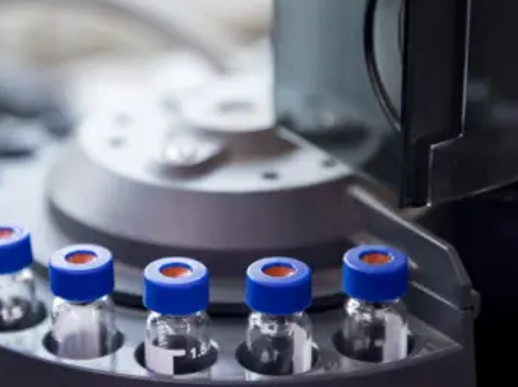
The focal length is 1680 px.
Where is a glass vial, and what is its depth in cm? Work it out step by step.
Pixel: (374, 305)
Endpoints: (374, 361), (375, 246)
Span in pixels = √((375 − 374)² + (361 − 246)²) = 115 px
True span ≈ 2.1 cm
Distance from the camera = focal length × true span ÷ span in pixels = 1680 × 2.1 ÷ 115 = 30.7 cm
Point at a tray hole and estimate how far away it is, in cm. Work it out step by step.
Pixel: (269, 366)
Endpoints: (237, 360), (316, 364)
Span in pixels = √((316 − 237)² + (364 − 360)²) = 79 px
True span ≈ 1.4 cm
Distance from the camera = focal length × true span ÷ span in pixels = 1680 × 1.4 ÷ 79 = 29.8 cm
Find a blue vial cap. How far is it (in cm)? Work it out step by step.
Pixel: (278, 286)
Endpoints: (246, 284), (312, 287)
Span in pixels = √((312 − 246)² + (287 − 284)²) = 66 px
True span ≈ 1.1 cm
Distance from the camera = focal length × true span ÷ span in pixels = 1680 × 1.1 ÷ 66 = 28.0 cm
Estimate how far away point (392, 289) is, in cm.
29.5
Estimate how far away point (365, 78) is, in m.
0.317
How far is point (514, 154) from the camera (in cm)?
30.7
